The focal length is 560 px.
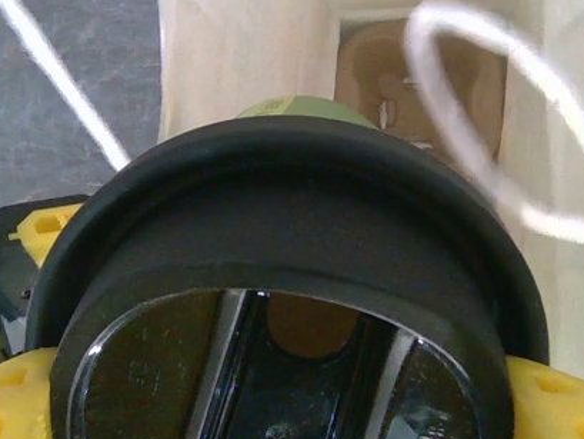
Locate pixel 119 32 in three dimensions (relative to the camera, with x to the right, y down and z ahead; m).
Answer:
(-0.145, -0.157, 0.456)

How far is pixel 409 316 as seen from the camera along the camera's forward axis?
0.233 feet

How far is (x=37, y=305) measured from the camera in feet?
0.313

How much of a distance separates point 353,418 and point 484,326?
0.084 feet

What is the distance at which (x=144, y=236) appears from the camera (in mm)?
81

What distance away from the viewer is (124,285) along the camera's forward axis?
0.239 feet

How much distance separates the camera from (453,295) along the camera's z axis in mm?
77

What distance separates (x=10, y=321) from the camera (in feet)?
0.758

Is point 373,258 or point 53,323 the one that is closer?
point 373,258

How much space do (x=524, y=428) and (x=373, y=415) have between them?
0.070 ft

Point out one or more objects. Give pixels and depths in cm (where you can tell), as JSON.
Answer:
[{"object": "cardboard cup carrier", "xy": [379, 69]}, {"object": "takeout coffee", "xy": [286, 255], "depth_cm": 7.1}]

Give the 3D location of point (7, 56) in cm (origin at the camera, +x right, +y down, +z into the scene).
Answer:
(-25.3, -14.5, 48.3)

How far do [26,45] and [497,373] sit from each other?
51.0 cm

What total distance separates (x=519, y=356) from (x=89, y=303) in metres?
0.070

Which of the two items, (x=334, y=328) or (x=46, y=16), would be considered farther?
(x=46, y=16)

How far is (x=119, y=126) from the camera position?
453 millimetres

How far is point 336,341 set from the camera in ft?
0.297

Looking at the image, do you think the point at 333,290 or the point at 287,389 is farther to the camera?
the point at 287,389
